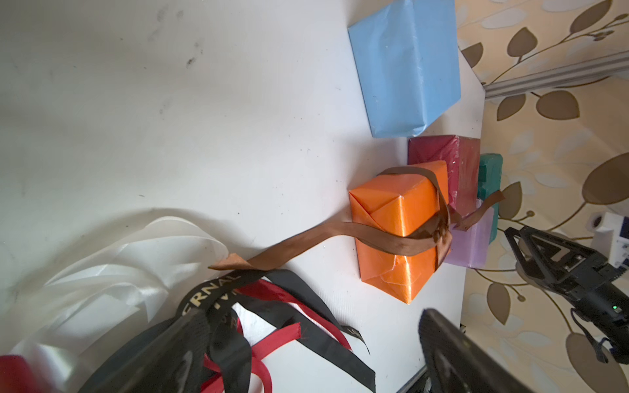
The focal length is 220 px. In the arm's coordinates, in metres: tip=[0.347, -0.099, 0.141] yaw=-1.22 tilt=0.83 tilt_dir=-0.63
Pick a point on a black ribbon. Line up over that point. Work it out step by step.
Black ribbon: at (218, 289)
Going straight down, the gripper lands at: (215, 254)
Error right in the image ~ -0.009 m
Error up in the image ~ -0.015 m
Image right, in the arm's axes = (cos(yaw), sin(yaw)) = (cos(-1.22), sin(-1.22)) = (0.344, -0.939)
Image up, in the arm's axes = (-sin(yaw), cos(yaw)) = (0.939, 0.344)
Move = error right * image right + error up * image up = -0.009 * (0.344, -0.939) + (-0.015) * (0.939, 0.344) = (-0.017, 0.003) m
Target = tip + move = (0.347, -0.099) + (-0.017, 0.003) = (0.330, -0.096) m
Length of the move = sqrt((-0.017)**2 + 0.003**2) = 0.017 m
Lined up to begin with (within 0.02 m)? 0.017 < 0.02, so yes
